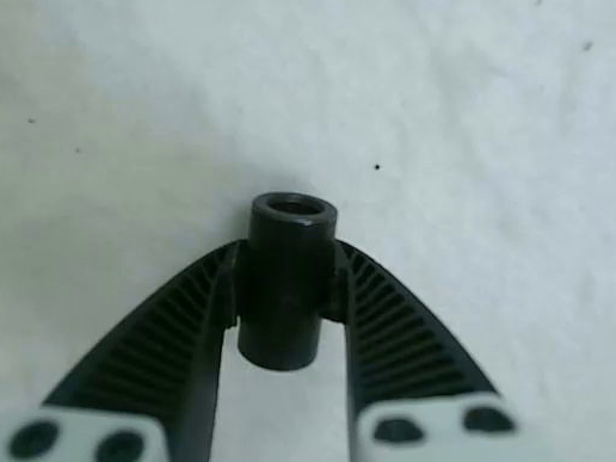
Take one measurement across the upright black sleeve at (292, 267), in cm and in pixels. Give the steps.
Physical size ≈ 3.8 cm
Edges: (281, 371), (301, 194)
Size in pixels = √((301 - 281)² + (371 - 194)²) = 178 px
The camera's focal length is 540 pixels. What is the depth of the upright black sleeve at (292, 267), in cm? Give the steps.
Depth = focal length × physical size / size in pixels = 540 × 3.8 / 178 = 11.5 cm
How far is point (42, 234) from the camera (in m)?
0.121
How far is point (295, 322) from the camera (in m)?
0.113
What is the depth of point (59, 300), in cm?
12.5
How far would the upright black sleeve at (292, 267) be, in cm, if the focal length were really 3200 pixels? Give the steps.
Depth = focal length × physical size / size in pixels = 3200 × 3.8 / 178 = 68.3 cm
